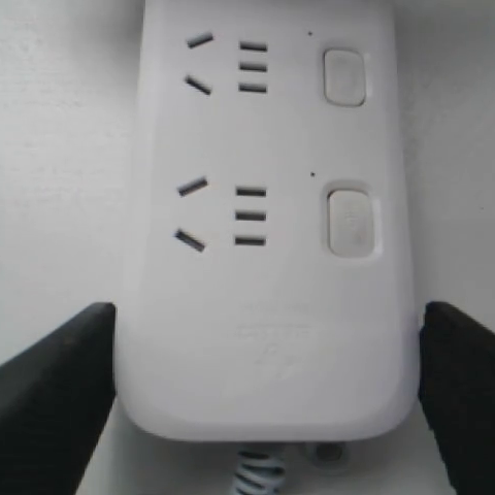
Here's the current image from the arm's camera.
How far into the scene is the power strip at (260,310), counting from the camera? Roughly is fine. 11 cm.
